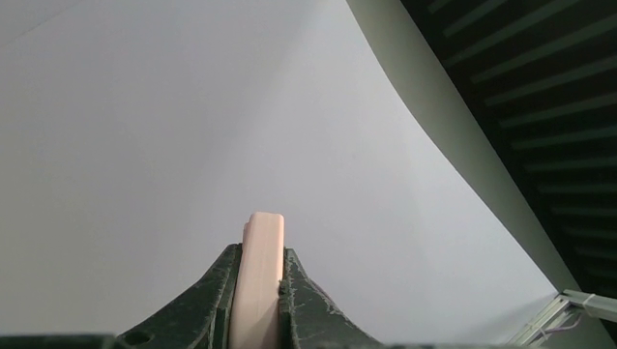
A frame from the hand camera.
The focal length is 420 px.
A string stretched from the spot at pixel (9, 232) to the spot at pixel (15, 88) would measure 25.3 centimetres.
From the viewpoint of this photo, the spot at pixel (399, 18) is 296.2 centimetres away.
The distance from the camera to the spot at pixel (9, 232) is 67.2 centimetres.
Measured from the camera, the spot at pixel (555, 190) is 289.0 centimetres away.
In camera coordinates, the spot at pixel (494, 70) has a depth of 278.2 centimetres.
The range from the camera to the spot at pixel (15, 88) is 70.2 centimetres.
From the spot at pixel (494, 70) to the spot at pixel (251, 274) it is 301.6 centimetres.
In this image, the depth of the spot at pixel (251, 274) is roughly 11.2 centimetres.
